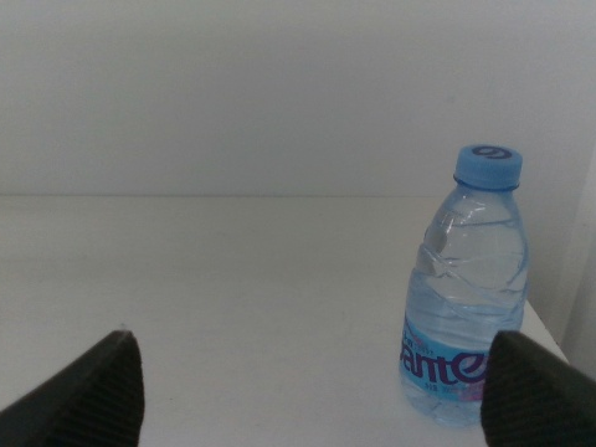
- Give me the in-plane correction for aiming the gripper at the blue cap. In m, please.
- Right: 0.092m, then up: 0.003m
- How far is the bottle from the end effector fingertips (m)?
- 0.198m
